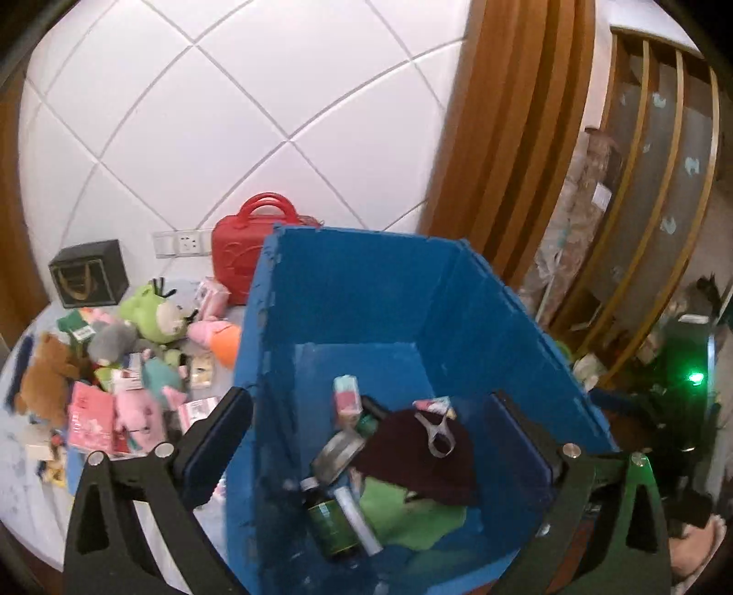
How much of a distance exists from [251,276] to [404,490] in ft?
1.98

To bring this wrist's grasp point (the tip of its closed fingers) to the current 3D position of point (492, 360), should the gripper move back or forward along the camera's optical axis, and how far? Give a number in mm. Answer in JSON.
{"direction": "forward", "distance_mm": 289}

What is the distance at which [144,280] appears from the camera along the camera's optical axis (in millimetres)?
710

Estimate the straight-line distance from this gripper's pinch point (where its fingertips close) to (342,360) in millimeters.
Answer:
496

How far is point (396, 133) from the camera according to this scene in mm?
728

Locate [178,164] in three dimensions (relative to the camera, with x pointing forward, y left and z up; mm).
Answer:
(570, 503, 385)

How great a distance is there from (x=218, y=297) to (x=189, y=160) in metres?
0.39

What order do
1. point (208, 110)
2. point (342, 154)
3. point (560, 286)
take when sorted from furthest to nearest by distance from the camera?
point (560, 286), point (342, 154), point (208, 110)

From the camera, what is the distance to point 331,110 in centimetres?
63.6

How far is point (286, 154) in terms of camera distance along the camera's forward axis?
69.5cm

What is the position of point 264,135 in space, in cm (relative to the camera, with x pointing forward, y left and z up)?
(64.1, 27.8, 47.4)

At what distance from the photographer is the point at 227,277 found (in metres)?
0.68

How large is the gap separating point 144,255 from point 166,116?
0.42 metres

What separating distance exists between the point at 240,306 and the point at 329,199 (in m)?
0.41

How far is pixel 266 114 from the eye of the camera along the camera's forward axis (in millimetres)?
602

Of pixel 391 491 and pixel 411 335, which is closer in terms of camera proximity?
pixel 391 491

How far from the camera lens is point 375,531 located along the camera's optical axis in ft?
1.09

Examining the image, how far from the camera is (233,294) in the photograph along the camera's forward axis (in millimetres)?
710

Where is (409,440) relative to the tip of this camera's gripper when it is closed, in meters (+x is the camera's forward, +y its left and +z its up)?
(0.309, -0.078, -0.193)

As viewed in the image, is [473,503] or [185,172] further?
[185,172]

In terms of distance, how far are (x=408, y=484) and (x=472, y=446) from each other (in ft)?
0.44

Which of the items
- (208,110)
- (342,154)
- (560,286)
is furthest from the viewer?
(560,286)

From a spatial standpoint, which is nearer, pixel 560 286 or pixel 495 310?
pixel 495 310

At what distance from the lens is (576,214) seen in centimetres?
88.4

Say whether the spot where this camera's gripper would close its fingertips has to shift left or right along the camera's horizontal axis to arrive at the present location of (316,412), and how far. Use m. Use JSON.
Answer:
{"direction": "left", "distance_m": 0.090}

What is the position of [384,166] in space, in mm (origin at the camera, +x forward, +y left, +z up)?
(789, -62, 430)

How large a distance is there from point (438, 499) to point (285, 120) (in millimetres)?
936
